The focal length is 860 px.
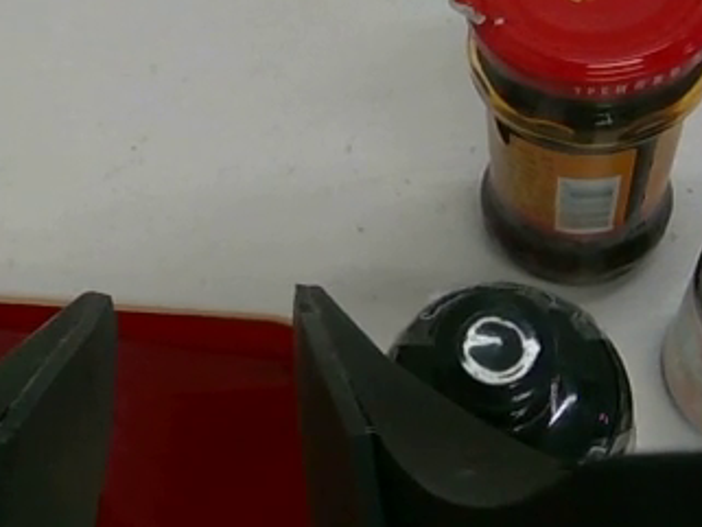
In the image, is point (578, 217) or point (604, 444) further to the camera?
point (578, 217)

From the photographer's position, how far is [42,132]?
410 mm

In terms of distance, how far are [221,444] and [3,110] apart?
21.8 centimetres

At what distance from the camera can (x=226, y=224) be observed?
37.0 centimetres

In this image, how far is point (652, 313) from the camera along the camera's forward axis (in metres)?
0.326

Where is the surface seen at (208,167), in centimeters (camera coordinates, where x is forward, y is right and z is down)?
(38.4, -6.5, -4.4)

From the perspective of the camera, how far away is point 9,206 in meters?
0.394

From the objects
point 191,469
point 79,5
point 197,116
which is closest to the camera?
point 191,469

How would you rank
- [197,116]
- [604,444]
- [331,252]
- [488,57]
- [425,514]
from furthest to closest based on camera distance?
[197,116] → [331,252] → [488,57] → [604,444] → [425,514]

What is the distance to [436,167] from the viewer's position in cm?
36.6

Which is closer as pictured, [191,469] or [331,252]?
[191,469]

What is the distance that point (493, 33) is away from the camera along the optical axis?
22.4cm

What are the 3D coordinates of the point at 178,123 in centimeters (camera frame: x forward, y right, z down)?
(39.8, -8.2, -6.6)

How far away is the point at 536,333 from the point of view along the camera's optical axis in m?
0.194

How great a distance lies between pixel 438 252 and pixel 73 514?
0.253 metres

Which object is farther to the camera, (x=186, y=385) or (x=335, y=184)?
(x=335, y=184)

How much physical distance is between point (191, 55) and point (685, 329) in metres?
0.258

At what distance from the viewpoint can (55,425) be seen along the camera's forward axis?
0.323ft

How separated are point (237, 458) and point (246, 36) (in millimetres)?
206

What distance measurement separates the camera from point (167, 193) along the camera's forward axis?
15.05 inches

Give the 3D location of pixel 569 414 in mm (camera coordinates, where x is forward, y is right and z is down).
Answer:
(194, 46, 32)

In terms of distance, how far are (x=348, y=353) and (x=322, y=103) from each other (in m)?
0.292

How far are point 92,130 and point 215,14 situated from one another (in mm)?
86
